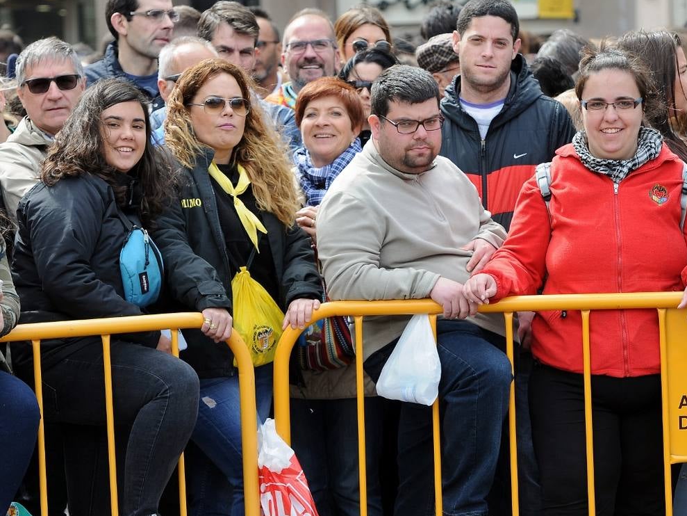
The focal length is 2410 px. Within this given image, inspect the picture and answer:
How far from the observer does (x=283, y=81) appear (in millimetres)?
16827

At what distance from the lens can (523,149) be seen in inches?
443

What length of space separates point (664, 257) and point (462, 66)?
7.92 feet

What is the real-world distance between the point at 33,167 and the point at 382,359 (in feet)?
6.48

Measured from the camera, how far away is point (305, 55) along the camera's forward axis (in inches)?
588

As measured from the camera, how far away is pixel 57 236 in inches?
362

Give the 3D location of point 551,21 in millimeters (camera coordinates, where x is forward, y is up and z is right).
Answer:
(38520, 3765, 3327)

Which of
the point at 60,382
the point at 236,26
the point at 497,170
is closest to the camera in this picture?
the point at 60,382

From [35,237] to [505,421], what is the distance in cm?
213

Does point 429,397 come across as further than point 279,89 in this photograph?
No

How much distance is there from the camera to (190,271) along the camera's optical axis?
955 cm

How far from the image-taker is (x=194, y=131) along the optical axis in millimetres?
10446

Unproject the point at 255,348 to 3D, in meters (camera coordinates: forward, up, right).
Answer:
(9.95, -0.37, -0.36)

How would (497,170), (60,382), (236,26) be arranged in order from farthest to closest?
1. (236,26)
2. (497,170)
3. (60,382)

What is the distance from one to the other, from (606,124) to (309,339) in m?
1.64

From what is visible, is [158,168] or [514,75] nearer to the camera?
[158,168]

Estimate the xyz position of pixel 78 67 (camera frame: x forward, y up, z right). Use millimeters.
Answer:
(11673, 919, -1283)

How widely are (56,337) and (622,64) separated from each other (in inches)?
100.0

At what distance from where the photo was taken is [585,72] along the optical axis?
9856 millimetres

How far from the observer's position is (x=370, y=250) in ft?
31.7

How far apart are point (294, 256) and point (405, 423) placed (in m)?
0.90

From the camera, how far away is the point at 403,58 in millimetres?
15716

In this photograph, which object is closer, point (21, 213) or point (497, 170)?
point (21, 213)
